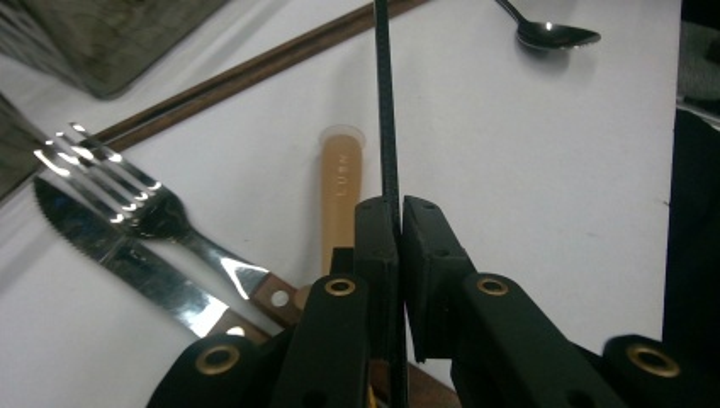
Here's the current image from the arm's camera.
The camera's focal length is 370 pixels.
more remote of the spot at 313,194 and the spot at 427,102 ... The spot at 427,102
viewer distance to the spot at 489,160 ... 180 mm
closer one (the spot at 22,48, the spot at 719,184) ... The spot at 22,48
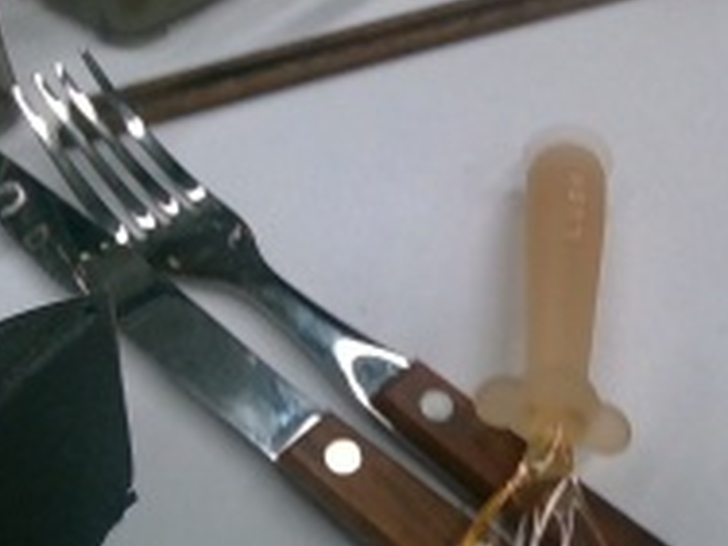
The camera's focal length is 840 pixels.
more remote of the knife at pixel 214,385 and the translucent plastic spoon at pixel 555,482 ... The knife
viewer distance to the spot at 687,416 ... 160 mm
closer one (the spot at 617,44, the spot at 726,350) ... The spot at 726,350
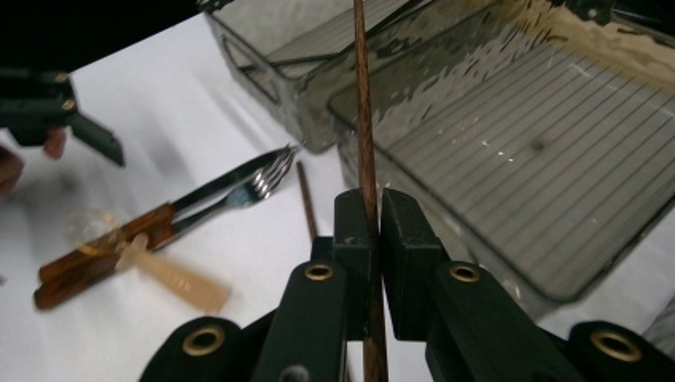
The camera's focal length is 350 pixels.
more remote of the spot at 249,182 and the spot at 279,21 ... The spot at 279,21
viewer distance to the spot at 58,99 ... 223 mm
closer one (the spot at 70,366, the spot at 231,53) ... The spot at 70,366
